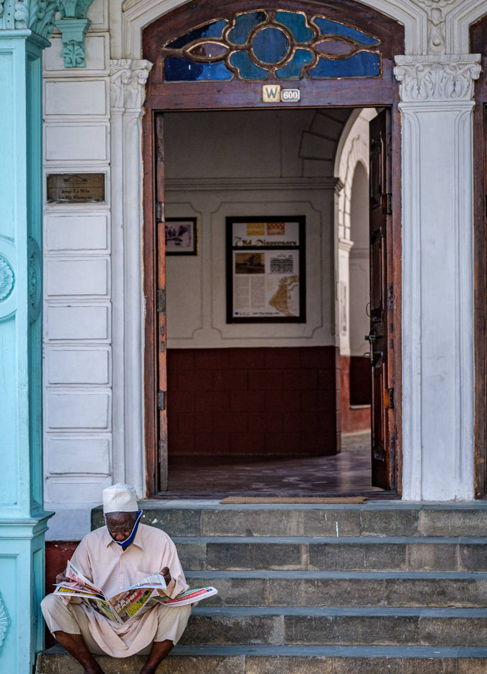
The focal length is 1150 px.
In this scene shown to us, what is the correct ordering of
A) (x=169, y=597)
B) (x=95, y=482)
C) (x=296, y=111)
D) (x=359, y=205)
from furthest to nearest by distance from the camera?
1. (x=359, y=205)
2. (x=296, y=111)
3. (x=95, y=482)
4. (x=169, y=597)

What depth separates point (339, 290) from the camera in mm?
13799

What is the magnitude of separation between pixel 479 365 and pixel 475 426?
434 millimetres

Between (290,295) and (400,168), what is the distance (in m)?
4.40

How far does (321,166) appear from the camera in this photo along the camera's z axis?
40.9ft

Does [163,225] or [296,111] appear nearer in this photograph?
[163,225]

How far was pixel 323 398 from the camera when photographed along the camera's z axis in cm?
1233

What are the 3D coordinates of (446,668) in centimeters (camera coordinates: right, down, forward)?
(112, 184, 637)

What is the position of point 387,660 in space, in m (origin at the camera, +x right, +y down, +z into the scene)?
(0.80, 1.80, 6.41)

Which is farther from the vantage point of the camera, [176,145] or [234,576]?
[176,145]

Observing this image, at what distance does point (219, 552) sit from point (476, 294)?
8.40ft

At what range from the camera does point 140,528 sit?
6.48m

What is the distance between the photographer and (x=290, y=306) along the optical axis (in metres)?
12.5

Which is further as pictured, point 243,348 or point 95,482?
point 243,348

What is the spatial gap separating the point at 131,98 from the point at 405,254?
88.4 inches

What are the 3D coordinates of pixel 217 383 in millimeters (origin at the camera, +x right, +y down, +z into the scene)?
(-277, 497, 12422)

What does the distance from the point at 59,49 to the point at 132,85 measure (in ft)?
1.89

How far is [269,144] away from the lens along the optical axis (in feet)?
40.7

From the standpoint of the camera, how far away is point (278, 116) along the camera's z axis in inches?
489

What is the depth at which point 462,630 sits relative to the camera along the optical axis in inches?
264

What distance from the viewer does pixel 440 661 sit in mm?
6382

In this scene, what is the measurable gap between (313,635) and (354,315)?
9.95m

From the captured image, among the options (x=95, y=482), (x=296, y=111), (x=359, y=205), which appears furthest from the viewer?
(x=359, y=205)
